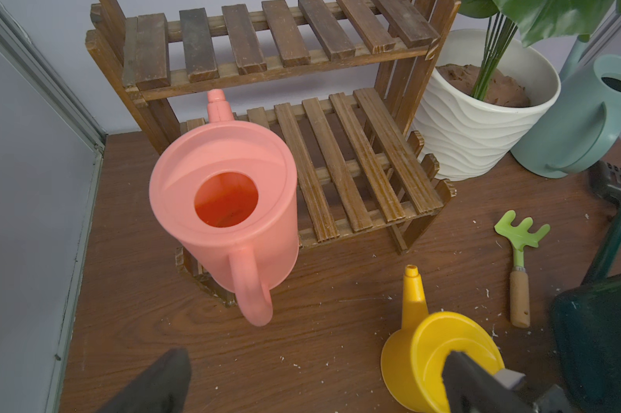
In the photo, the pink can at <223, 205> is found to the left of the gripper.
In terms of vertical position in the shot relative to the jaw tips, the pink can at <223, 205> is further up.
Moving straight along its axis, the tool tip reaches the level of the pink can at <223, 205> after 0.104 metres.
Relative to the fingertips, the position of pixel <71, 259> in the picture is higher.
